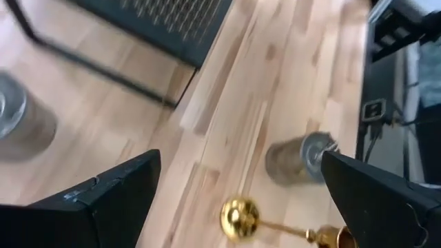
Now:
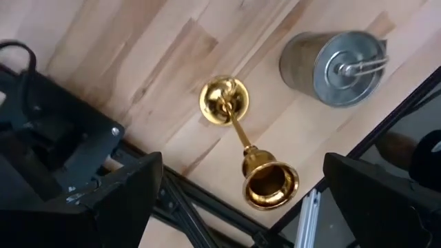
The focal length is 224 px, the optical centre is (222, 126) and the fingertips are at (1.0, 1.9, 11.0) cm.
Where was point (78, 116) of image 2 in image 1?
out of view
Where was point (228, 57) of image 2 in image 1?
[231, 180]
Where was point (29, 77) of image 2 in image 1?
out of view
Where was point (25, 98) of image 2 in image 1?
out of view
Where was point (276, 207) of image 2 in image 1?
out of view
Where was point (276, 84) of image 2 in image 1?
[272, 187]
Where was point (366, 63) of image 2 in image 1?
[326, 149]
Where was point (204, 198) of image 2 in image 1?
out of view
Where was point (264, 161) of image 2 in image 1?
[335, 232]
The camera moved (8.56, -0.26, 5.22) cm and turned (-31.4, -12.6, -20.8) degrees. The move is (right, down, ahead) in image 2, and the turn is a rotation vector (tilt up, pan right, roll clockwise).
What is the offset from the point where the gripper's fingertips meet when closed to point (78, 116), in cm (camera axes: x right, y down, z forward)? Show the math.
In image 1: out of view, so can't triangulate
Depth ≈ 26.3 cm
Right of the camera = (x - centre x) × depth / focal length = (78 - 222) × 26.3 / 224 = -16.9 cm
Down from the camera = (y - centre y) × depth / focal length = (116 - 126) × 26.3 / 224 = -1.2 cm
From the fingertips = (right, down, depth) - fingertips = (-16.9, -1.2, 26.3) - (1.0, 1.9, 11.0) = (-17.9, -3.1, 15.3) cm
Would the fingertips close on that exact spot? no
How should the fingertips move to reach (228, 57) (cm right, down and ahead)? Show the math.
In image 1: (231, 180)
Lens distortion: small
Without the rotation = (231, 180) rotated by (31.4, 12.6, 20.8) degrees = (285, 65)
Disparity in x = 285 - 228 = 57 px
Pixels from centre = 285 - 222 = 63 px
Depth = (focal length × move right - pixels from centre × move ahead) / disparity = (224 × 8.56 - 63 × 5.22) / 57 = (1917.44 - 328.86) / 57 = 1588.58 / 57 = 27.9 cm
Right of the camera = (x - centre x) × depth / focal length = (228 - 222) × 27.9 / 224 = 0.7 cm
Down from the camera = (y - centre y) × depth / focal length = (57 - 126) × 27.9 / 224 = -8.6 cm
From the fingertips = (right, down, depth) - fingertips = (0.7, -8.6, 27.9) - (1.0, 1.9, 11.0) = (-0.3, -10.5, 16.9) cm
Would the fingertips close on that exact spot? no
